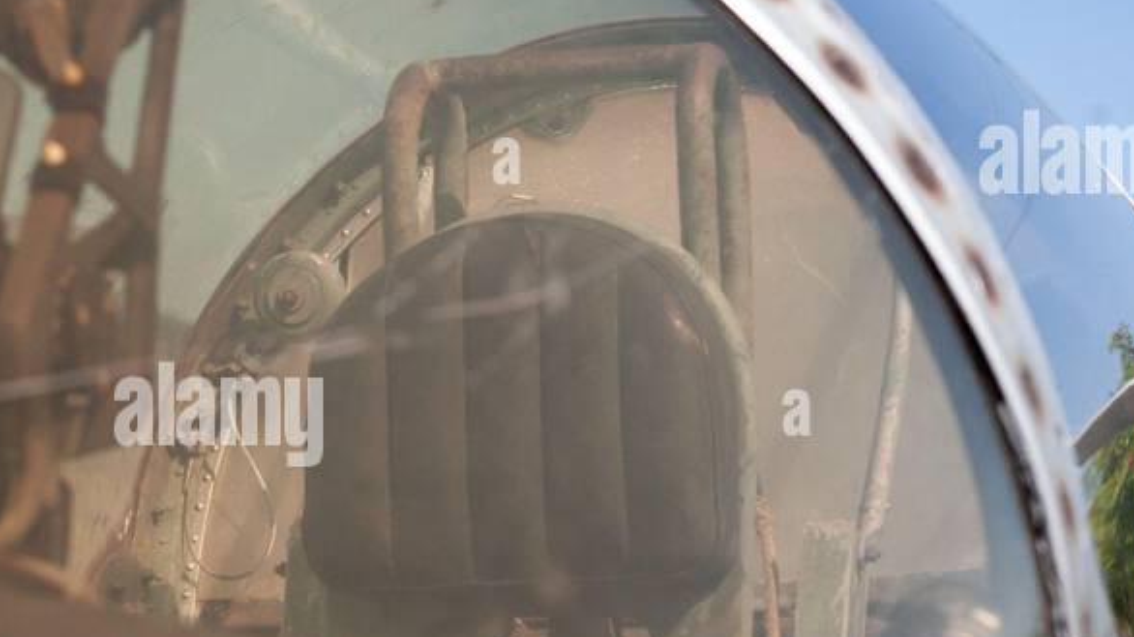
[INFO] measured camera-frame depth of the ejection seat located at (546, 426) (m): 2.32
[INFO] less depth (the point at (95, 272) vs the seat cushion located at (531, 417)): point at (95, 272)
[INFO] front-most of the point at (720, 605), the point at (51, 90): point at (51, 90)
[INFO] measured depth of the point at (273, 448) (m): 2.75
